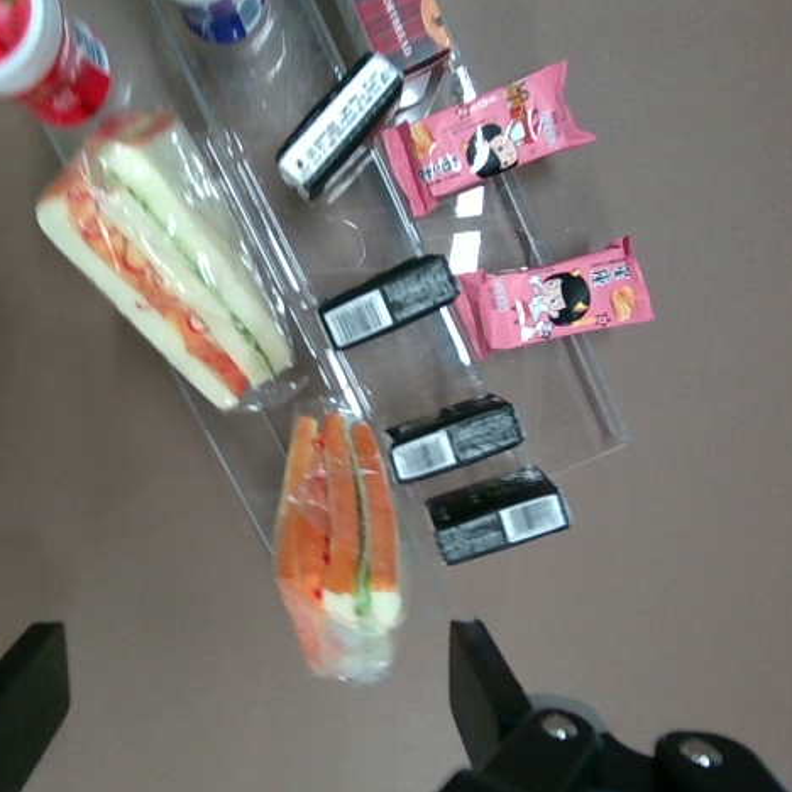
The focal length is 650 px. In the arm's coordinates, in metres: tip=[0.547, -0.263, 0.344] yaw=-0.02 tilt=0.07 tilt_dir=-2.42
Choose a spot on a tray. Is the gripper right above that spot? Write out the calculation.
Tray: at (239, 97)
Where the gripper would land: (305, 449)
Error right in the picture ≈ -0.049 m
Error up in the picture ≈ 0.210 m
Picture right, in the arm's axes = (cos(yaw), sin(yaw)) = (cos(-0.02), sin(-0.02)) = (1.000, -0.020)
Picture up, in the arm's axes = (-sin(yaw), cos(yaw)) = (0.020, 1.000)
Move = error right · picture right + error up · picture up = -0.049 · (1.000, -0.020) + 0.210 · (0.020, 1.000) = (-0.045, 0.211) m
Target = tip + move = (0.547, -0.263) + (-0.045, 0.211) = (0.502, -0.052) m
Distance to move = √((-0.045)² + 0.211²) = 0.216 m
Lined up (within 0.02 m)? 0.216 ≥ 0.02, so no
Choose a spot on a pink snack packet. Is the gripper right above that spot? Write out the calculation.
Pink snack packet: at (442, 153)
Where the gripper would land: (305, 449)
Error right in the picture ≈ 0.082 m
Error up in the picture ≈ 0.159 m
Picture right, in the arm's axes = (cos(yaw), sin(yaw)) = (cos(-0.02), sin(-0.02)) = (1.000, -0.020)
Picture up, in the arm's axes = (-sin(yaw), cos(yaw)) = (0.020, 1.000)
Move = error right · picture right + error up · picture up = 0.082 · (1.000, -0.020) + 0.159 · (0.020, 1.000) = (0.085, 0.157) m
Target = tip + move = (0.547, -0.263) + (0.085, 0.157) = (0.632, -0.106) m
Distance to move = √(0.085² + 0.157²) = 0.179 m
Lined up (within 0.02 m)? 0.179 ≥ 0.02, so no
